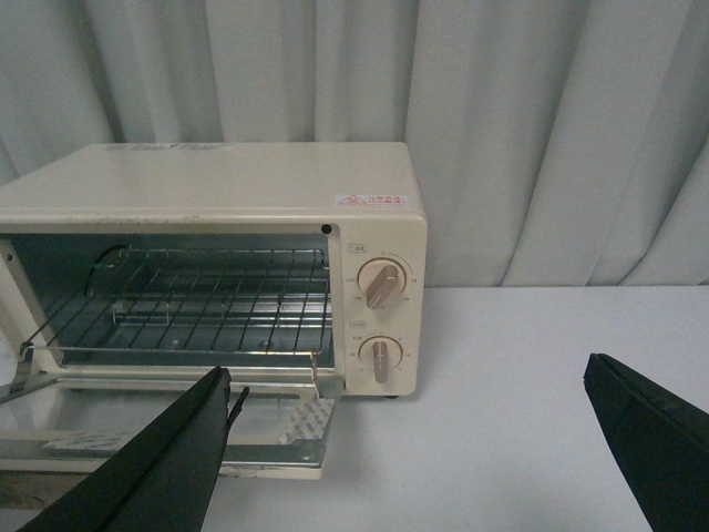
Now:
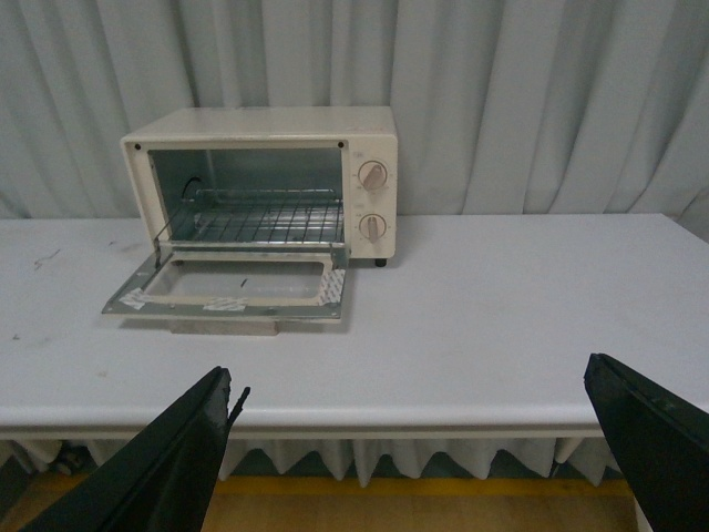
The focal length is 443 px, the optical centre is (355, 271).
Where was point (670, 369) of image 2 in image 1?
[670, 368]
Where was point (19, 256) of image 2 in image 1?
hidden
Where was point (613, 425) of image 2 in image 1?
on the gripper
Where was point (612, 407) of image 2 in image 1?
on the gripper
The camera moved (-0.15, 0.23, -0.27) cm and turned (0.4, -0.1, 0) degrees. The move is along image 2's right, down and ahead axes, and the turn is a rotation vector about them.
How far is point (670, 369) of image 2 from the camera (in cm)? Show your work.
Match in image 1: (670, 368)
Lens distortion: small
With the camera's turn undone = (670, 368) rotated by (-0.4, 0.1, 0) degrees = (672, 371)
Disparity in x = 672 - 670 = 2 px, too small to triangulate
Estimated depth ~ 47.7 cm
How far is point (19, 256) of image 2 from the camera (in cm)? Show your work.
Match in image 1: hidden, so can't triangulate
Estimated depth ~ 72.7 cm
